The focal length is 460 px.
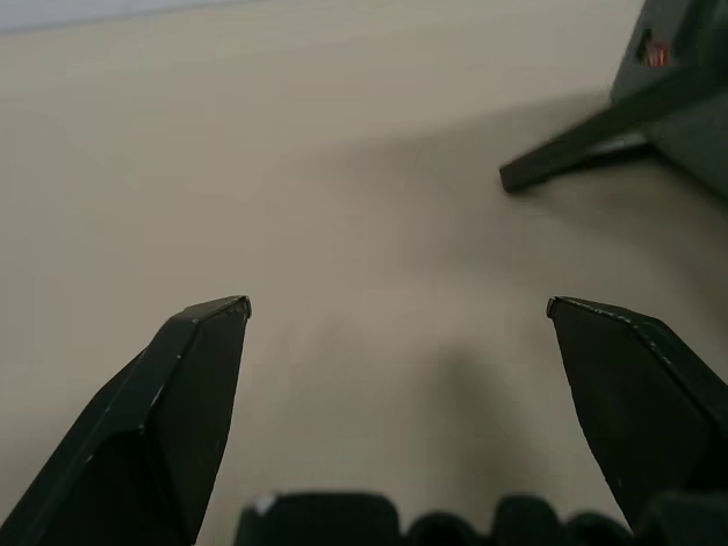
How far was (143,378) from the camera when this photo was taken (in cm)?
6.4

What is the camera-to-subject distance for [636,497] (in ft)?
0.232

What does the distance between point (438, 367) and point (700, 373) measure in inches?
2.38

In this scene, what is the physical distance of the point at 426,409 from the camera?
0.109 metres

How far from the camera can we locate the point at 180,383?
0.066 m

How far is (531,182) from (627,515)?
0.133 m

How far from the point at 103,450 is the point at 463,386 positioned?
8.0 centimetres

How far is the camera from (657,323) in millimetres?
75

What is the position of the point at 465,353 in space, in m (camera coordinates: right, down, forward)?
(0.026, 0.021, 0.119)

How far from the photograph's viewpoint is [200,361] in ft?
0.237

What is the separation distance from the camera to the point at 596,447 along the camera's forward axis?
0.268 feet

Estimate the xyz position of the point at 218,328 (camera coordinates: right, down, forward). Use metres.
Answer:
(-0.026, 0.010, 0.081)

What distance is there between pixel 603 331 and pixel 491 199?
0.338 feet

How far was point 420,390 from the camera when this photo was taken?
11.3 cm

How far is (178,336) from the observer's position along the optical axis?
71 mm

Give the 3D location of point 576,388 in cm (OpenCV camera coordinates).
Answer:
(4.2, 2.3, 9.0)

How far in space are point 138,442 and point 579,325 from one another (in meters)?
0.079
